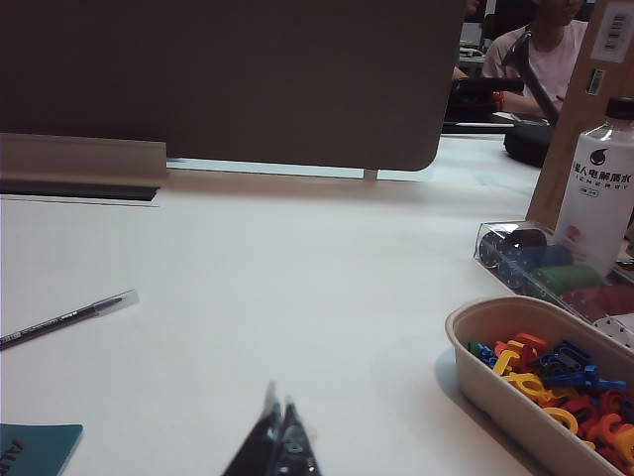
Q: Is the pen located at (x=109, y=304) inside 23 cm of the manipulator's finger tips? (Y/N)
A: N
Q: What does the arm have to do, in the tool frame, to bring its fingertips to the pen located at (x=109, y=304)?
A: The TCP reaches the pen located at (x=109, y=304) after a tool-frame translation of 17.8 cm to the left, 17.0 cm down and 23.3 cm forward.
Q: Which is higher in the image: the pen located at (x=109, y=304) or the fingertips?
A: In the image, the pen located at (x=109, y=304) appears higher than the fingertips.
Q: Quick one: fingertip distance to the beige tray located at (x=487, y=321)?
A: Distance from the claw tips to the beige tray is estimated at 29.8 cm.
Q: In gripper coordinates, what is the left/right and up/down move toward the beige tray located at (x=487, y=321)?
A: To center the beige tray located at (x=487, y=321) on the tool axis, the gripper moves 13.5 cm to the right and 16.3 cm down.
